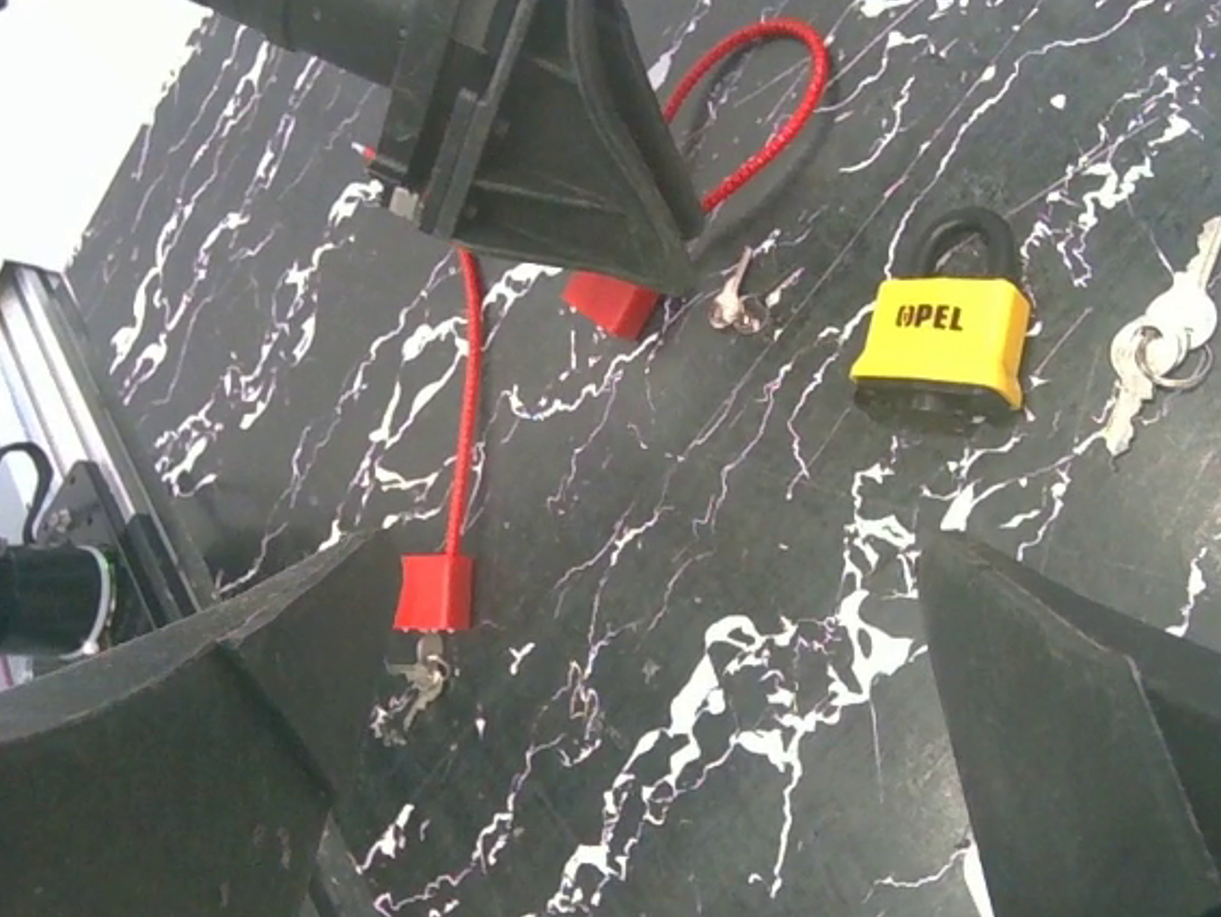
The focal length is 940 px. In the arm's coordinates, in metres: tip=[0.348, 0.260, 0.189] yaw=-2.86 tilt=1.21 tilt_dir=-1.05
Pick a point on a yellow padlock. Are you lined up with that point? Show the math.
Yellow padlock: pixel (939, 363)
Going straight down, the gripper lands at: (958, 610)
Gap right in the picture: about 0.011 m (measured in the arm's xy plane; from this camera angle, the point appears left of the landing spot)
Gap up in the picture: about 0.069 m
Picture right, in the arm's axes = (cos(yaw), sin(yaw)) = (cos(-2.86), sin(-2.86)) = (-0.961, -0.278)
Picture up, in the arm's axes = (-sin(yaw), cos(yaw)) = (0.278, -0.961)
Move = gap right * picture right + gap up * picture up = 0.011 * (-0.961, -0.278) + 0.069 * (0.278, -0.961) = (0.009, -0.069) m
Target = tip + move = (0.348, 0.260) + (0.009, -0.069) = (0.357, 0.191) m
Distance to move = sqrt(0.009^2 + (-0.069)^2) = 0.070 m
Lined up (within 0.02 m)? 0.070 >= 0.02, so no
